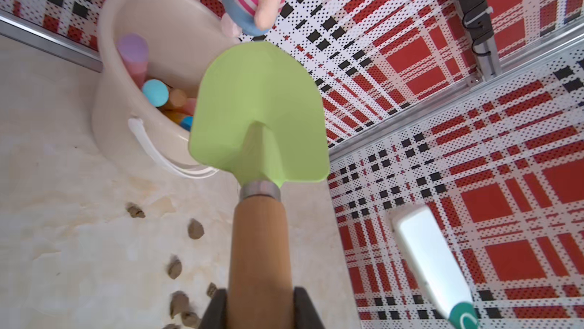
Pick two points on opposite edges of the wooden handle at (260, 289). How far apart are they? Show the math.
Actual span ~ 2.2 cm
Edge pixels: (228, 291), (292, 288)
Span in the image = sqrt((292 - 228)**2 + (291 - 288)**2) = 64 px
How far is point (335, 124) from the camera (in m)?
0.73
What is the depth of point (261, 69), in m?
0.15
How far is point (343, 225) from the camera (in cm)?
79.5
